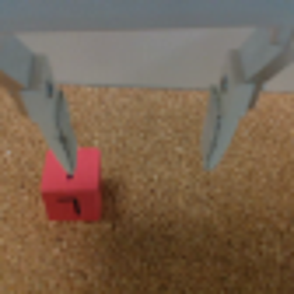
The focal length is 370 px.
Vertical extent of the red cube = 3.5 centimeters.
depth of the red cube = 22.7 centimeters.
